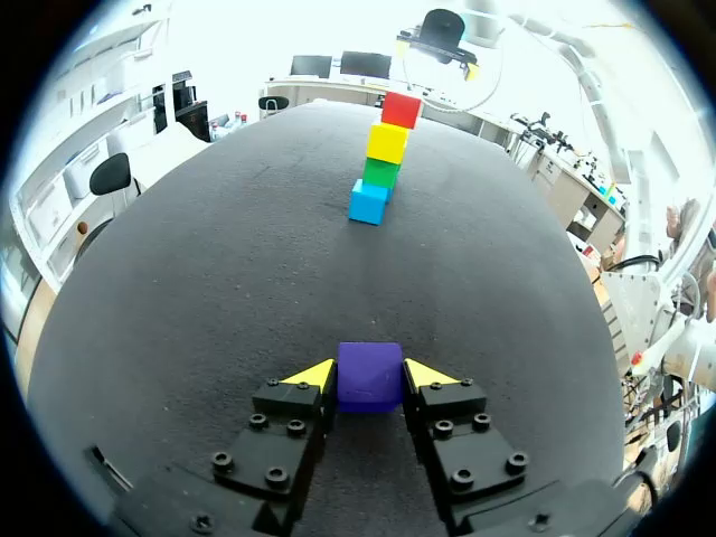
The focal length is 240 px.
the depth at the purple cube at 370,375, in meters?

Roughly 0.10 meters.

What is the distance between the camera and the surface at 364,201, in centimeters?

20 centimeters from the camera.

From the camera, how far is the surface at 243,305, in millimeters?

Its depth is about 145 millimeters.

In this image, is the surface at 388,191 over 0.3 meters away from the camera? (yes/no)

no

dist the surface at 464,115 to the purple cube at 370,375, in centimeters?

Straight line: 314 centimeters.

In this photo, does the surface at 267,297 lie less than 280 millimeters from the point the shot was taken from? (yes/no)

yes

